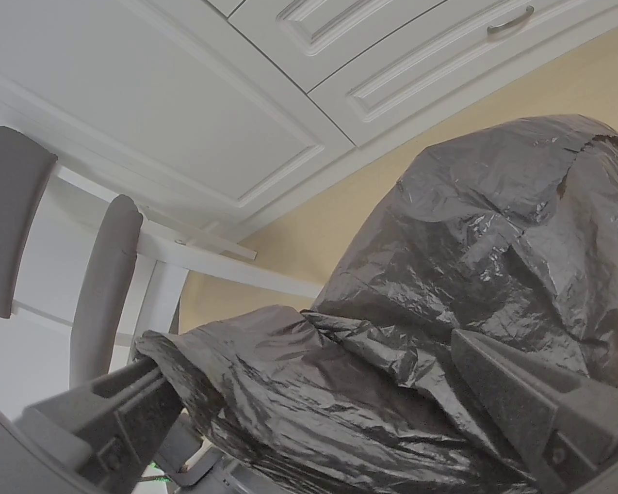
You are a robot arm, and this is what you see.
> What depth does the camera see pixel (424, 4) at? Tell me briefly.
Around 24.8 cm.
> Report the depth value at pixel (293, 57). Answer in a sentence.
It's about 33.0 cm away.
> Work out whether pixel (337, 251) or pixel (259, 226) is the more distant one. Answer in a sentence.
Pixel (259, 226) is farther.
> What's the camera depth reading for pixel (174, 21)? Tell me briefly.
Roughly 24.8 cm.
> What's the depth of pixel (155, 218) in this frame? Answer in a sentence.
Its depth is about 56.5 cm.
> Give me the depth of pixel (114, 242). Tell me briefly.
22.6 cm.
